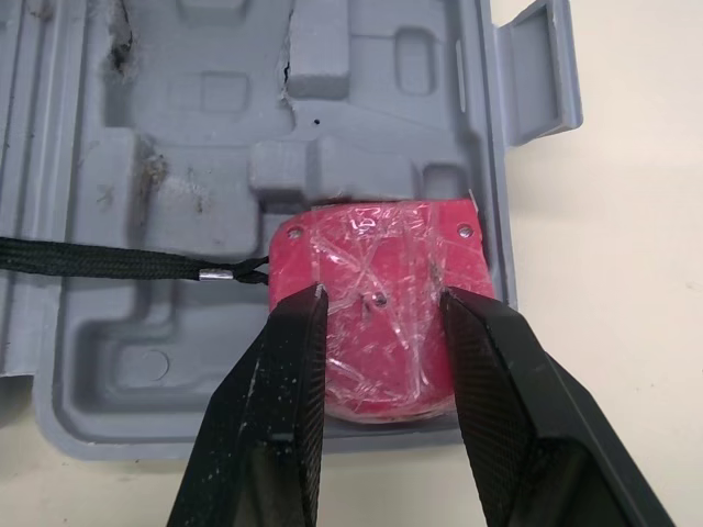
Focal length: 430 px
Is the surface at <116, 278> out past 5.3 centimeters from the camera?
Yep.
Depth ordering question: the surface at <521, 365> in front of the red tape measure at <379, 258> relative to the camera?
Yep.
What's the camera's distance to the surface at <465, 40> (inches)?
About 5.4 inches.
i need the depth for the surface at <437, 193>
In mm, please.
About 135 millimeters.
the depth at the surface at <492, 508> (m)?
About 0.071 meters.
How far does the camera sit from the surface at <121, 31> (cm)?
About 12.6 centimeters.
